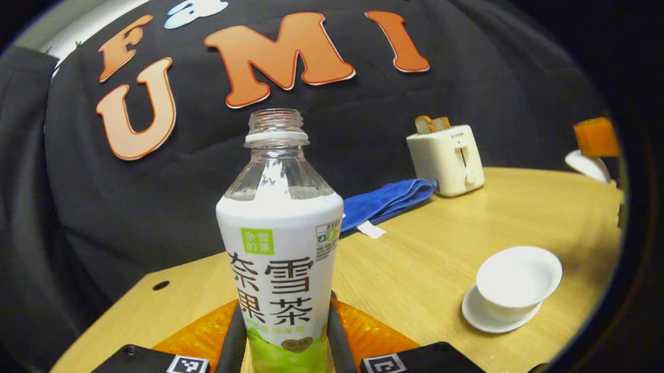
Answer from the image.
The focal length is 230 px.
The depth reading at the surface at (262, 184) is 85 mm.
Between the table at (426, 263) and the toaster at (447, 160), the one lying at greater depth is the toaster.
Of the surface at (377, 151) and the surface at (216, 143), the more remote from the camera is the surface at (377, 151).
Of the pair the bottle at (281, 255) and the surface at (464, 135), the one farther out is the surface at (464, 135).
